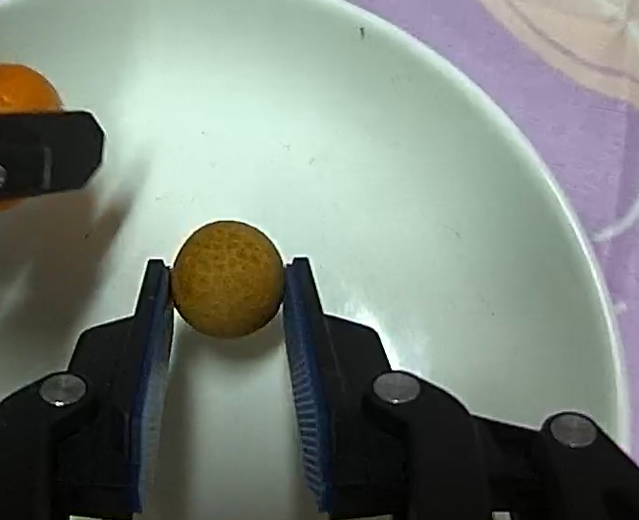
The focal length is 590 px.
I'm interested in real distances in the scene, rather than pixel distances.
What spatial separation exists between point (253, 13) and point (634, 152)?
0.12 meters

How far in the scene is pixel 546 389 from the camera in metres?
0.12

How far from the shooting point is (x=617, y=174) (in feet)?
0.53

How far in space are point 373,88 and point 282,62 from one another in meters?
0.03

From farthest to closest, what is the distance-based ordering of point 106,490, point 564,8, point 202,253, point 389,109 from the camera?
point 564,8 → point 389,109 → point 202,253 → point 106,490

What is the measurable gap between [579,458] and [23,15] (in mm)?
184

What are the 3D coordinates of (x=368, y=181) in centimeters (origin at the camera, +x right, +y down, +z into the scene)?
(1.3, -2.0, 15.2)

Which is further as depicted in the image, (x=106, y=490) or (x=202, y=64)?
(x=202, y=64)

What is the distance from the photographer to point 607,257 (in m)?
0.15

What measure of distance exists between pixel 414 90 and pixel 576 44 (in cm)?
7.8

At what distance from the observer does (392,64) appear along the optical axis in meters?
0.14

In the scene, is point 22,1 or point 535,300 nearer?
point 535,300

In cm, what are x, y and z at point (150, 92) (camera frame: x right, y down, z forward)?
(-5.0, -4.9, 16.5)

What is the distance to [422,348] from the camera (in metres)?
0.14

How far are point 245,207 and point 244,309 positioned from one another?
0.163 feet

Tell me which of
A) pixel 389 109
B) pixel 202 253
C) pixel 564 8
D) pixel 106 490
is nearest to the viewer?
pixel 106 490

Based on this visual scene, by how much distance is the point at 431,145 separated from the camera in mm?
142

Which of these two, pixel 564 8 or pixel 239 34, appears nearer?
pixel 239 34

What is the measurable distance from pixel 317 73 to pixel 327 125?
1.4 centimetres

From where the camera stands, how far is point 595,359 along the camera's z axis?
115 millimetres

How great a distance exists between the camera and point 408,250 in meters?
0.15

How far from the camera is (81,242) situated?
0.521ft

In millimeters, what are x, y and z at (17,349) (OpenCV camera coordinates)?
(-83, 29, 150)
